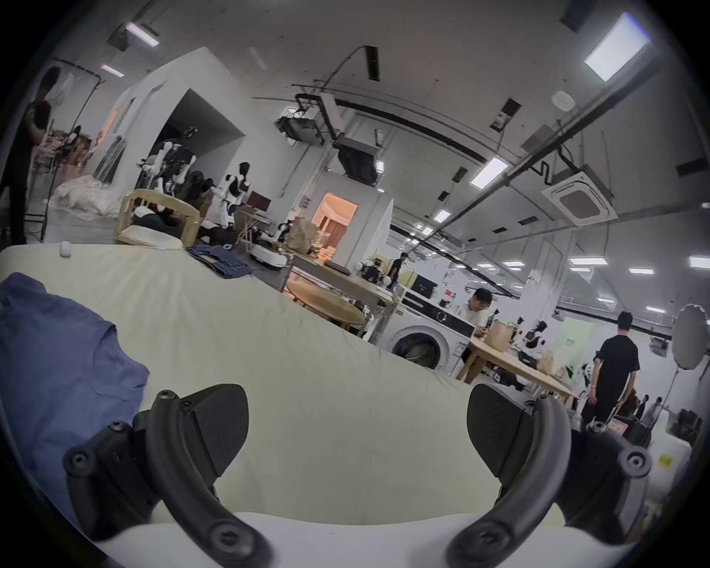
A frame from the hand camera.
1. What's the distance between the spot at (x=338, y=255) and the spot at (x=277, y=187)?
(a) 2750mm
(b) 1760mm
(a) 2750mm
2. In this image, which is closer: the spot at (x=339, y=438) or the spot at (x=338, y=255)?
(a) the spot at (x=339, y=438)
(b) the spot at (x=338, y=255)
(a) the spot at (x=339, y=438)
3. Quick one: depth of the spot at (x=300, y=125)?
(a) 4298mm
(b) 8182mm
(a) 4298mm
